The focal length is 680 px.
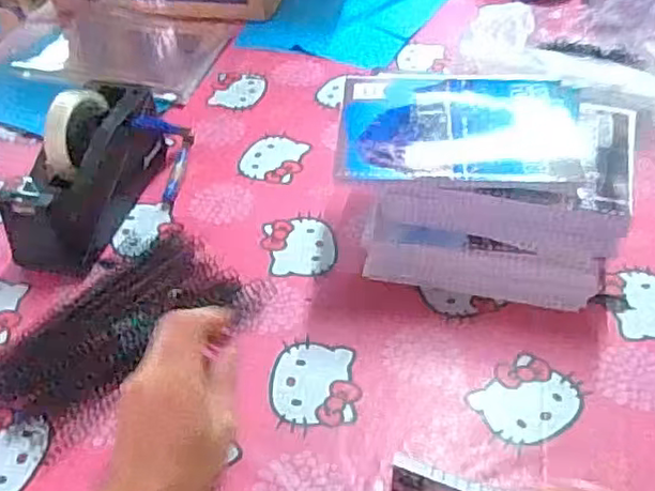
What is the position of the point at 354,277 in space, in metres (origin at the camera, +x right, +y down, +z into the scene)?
(0.026, 0.031, 0.650)

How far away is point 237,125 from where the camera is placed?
0.827 metres

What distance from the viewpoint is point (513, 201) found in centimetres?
55.4

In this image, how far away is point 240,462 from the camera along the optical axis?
518 mm

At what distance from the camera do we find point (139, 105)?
72.0 cm

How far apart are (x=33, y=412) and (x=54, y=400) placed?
0.017m

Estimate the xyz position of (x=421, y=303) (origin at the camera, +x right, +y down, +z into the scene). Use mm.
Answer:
(86, 53, 623)

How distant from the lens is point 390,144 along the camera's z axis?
57.0 centimetres

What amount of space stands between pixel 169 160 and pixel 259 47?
267mm

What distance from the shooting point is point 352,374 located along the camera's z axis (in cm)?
57.1

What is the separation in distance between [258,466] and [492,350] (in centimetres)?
21.9

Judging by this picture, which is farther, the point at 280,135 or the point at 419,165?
the point at 280,135

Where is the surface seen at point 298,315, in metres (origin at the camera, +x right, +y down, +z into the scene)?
(-0.027, 0.063, 0.617)

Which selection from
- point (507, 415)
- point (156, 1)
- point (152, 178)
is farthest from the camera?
point (156, 1)

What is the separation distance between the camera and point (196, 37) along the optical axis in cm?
97.2

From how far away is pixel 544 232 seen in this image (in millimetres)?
566

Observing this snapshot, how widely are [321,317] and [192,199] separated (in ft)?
0.706

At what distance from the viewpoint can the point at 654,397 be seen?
0.542m

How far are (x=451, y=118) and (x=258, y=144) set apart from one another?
0.276 meters

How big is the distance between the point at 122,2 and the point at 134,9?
1.9cm

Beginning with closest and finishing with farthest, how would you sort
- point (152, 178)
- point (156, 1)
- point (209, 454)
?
point (209, 454) < point (152, 178) < point (156, 1)

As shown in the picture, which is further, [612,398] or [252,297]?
[252,297]
